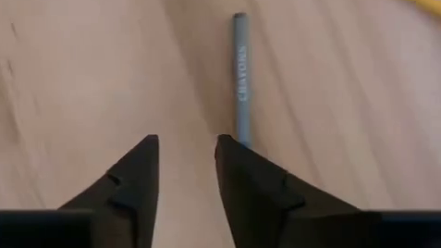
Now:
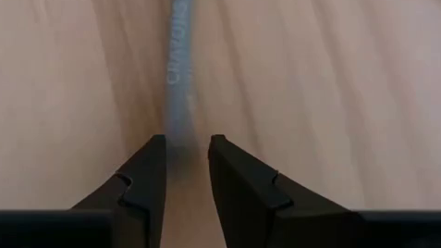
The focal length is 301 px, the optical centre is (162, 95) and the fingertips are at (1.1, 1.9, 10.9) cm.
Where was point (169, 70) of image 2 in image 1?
[239, 92]
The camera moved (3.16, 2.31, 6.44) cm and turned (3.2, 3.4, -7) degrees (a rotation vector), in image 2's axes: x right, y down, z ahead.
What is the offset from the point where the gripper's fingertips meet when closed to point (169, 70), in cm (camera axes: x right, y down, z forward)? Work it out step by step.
Same point in image 1: (239, 92)
Lens distortion: small
Without the rotation = (239, 92) rotated by (-3.2, -3.4, 7) degrees = (219, 117)
Shift in x = 219 − 169 = 50 px
Pixels from centre = 219 − 162 = 57 px
Depth = (focal length × move right − pixels from centre × move ahead) / shift = (301 × 3.16 − 57 × 6.44) / 50 = (951.16 − 367.08) / 50 = 584.08 / 50 = 11.7 cm
Right of the camera = (x − centre x) × depth / focal length = (169 − 162) × 11.7 / 301 = 0.3 cm
Down from the camera = (y − centre y) × depth / focal length = (70 − 95) × 11.7 / 301 = -1.0 cm
From the fingertips = (right, down, depth) − fingertips = (0.3, -1.0, 11.7) − (1.1, 1.9, 10.9) = (-0.8, -2.9, 0.8) cm
Between the fingers? no
